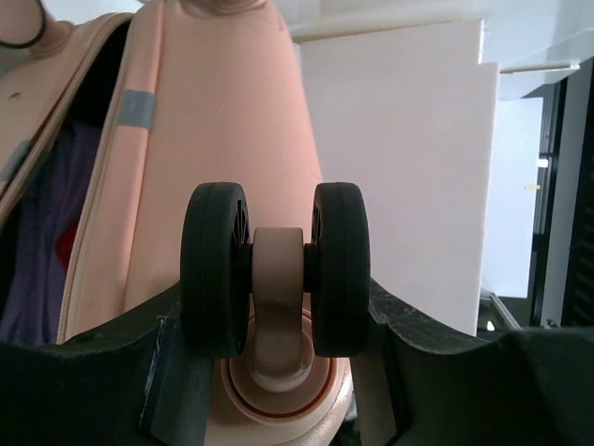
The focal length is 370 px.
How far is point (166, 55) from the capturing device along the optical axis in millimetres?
237

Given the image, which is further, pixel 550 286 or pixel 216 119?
pixel 550 286

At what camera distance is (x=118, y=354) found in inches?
2.25

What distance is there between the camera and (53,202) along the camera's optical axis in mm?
340

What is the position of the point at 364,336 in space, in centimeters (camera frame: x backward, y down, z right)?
(-9.1, 2.8, 1.7)

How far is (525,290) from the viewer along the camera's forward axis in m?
2.015

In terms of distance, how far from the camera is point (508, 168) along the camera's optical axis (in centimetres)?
194.1

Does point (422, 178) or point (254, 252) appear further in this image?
point (422, 178)

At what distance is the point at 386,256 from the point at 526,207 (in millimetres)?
1531

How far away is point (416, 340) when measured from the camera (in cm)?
6.8

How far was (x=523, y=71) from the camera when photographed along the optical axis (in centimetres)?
139.9

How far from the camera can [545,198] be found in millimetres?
3302

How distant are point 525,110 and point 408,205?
5.097 ft

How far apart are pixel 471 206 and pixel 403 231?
0.147 metres

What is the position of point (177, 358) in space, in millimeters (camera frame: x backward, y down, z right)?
(-83, 31, -27)

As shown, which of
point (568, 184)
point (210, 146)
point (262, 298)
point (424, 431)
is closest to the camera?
point (424, 431)

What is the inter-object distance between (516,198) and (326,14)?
1677 millimetres

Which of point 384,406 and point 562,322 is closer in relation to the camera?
point 384,406

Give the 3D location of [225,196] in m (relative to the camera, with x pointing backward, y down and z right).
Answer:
(-0.105, -0.007, -0.020)

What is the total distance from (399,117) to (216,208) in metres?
0.747

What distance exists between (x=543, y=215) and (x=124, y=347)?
156.99 inches

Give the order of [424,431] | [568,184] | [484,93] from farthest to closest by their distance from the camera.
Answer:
[568,184]
[484,93]
[424,431]

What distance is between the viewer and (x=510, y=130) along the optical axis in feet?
6.288
